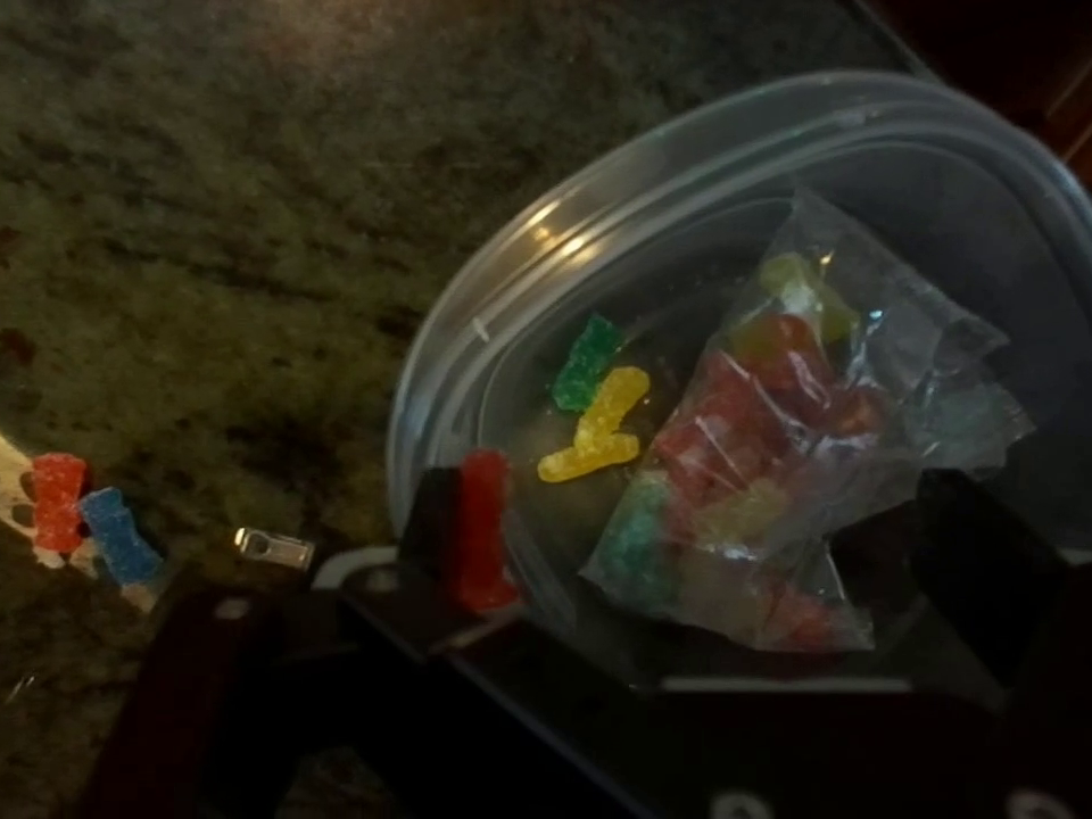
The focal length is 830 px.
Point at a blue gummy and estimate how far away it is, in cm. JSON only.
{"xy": [121, 535], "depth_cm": 24.0}
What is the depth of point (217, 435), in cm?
24.3
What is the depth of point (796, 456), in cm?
21.0
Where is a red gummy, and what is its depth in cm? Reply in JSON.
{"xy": [57, 506], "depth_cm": 23.6}
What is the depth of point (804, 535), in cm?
20.9
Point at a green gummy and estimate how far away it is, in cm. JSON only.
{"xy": [588, 361], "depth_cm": 23.4}
